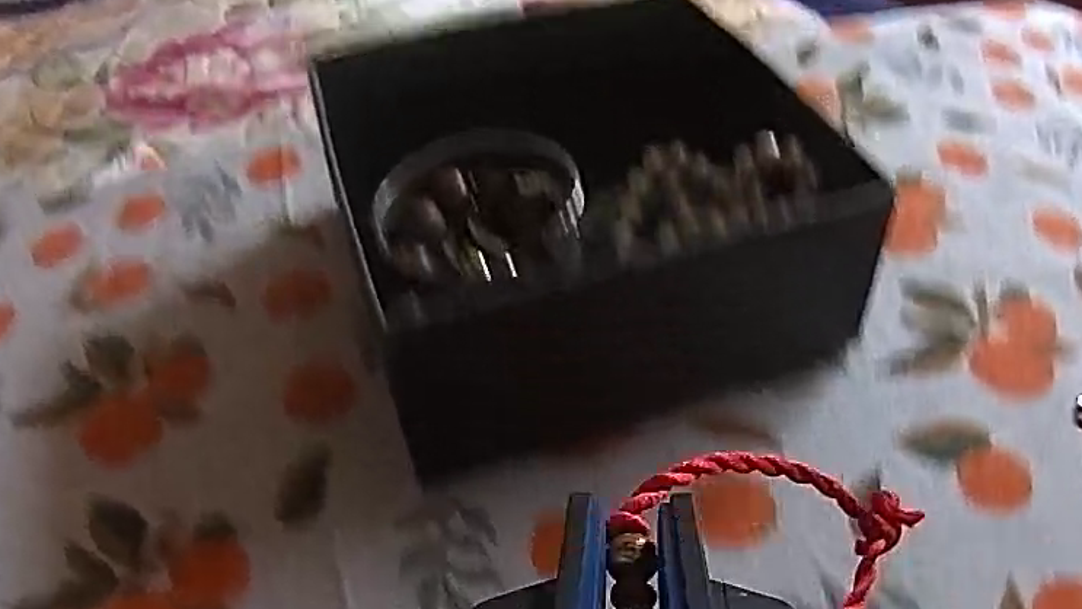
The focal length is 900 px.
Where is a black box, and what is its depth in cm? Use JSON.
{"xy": [532, 363], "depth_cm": 19.7}
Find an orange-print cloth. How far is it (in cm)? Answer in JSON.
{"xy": [38, 494], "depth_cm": 20.1}
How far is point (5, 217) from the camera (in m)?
0.288
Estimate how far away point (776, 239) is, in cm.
20.3
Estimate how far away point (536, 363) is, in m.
0.197
